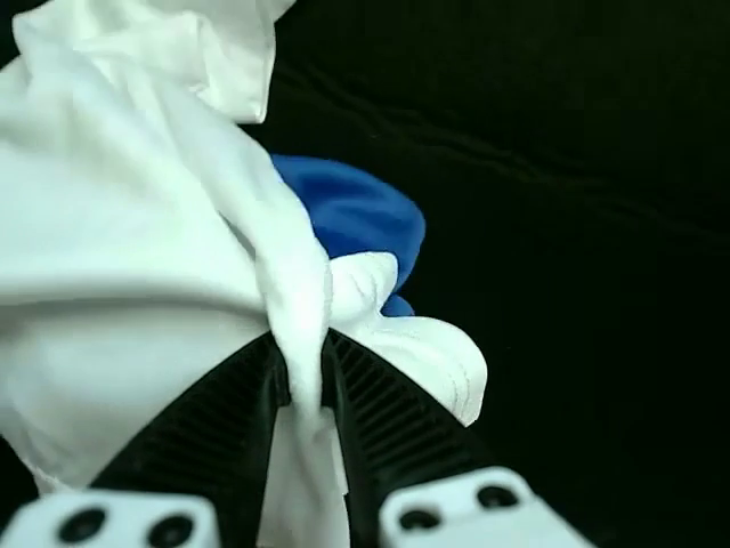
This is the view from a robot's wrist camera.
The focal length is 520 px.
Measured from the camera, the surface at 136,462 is 9 centimeters away.
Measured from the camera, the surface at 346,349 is 13 centimeters away.
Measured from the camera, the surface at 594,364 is 23 centimeters away.
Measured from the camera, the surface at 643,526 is 23 centimeters away.
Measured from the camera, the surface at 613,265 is 22 centimeters away.
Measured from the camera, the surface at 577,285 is 23 centimeters away.
